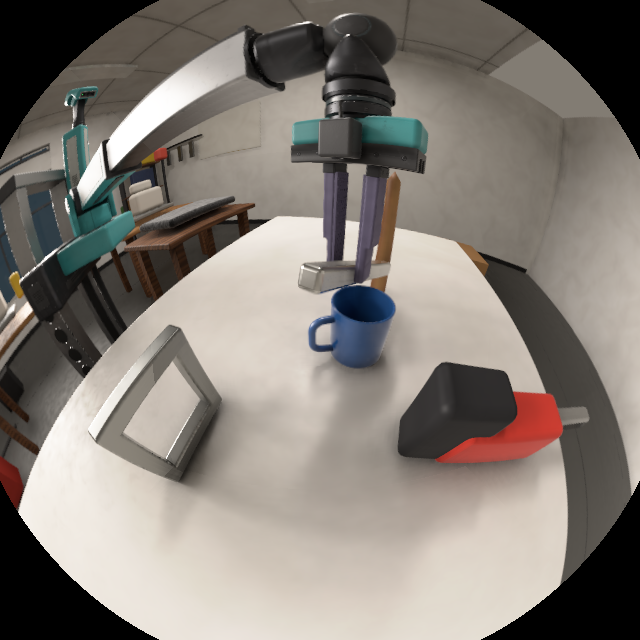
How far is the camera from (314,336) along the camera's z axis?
0.290 m

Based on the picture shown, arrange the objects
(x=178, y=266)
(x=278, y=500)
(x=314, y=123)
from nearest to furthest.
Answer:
(x=314, y=123)
(x=278, y=500)
(x=178, y=266)

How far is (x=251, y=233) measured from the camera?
0.824 m

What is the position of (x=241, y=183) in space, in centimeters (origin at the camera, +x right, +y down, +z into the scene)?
(-141.6, -246.3, 317.9)

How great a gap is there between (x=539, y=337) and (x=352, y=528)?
2594 millimetres

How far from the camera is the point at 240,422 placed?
0.248 metres

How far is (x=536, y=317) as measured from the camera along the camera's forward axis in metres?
1.674

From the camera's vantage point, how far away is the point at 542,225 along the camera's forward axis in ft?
6.704

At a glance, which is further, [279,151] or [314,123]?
[279,151]

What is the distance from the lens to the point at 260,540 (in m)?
0.135

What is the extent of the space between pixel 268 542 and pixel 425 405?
0.718 ft

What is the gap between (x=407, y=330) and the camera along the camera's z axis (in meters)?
0.388

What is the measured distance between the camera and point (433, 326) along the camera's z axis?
39.7 cm

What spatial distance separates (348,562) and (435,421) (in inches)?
7.08

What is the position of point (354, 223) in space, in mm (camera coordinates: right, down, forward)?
(164, -458, 946)

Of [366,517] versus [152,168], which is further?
[152,168]

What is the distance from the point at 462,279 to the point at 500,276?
297.0cm

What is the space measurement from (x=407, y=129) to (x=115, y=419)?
0.323 metres

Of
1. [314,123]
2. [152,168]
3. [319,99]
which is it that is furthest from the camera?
[152,168]

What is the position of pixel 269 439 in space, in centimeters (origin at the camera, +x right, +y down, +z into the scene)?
(-6.2, 14.7, 23.3)

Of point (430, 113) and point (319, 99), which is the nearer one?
point (430, 113)

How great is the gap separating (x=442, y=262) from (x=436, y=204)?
2.892m

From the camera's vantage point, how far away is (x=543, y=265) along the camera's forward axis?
7.265 feet
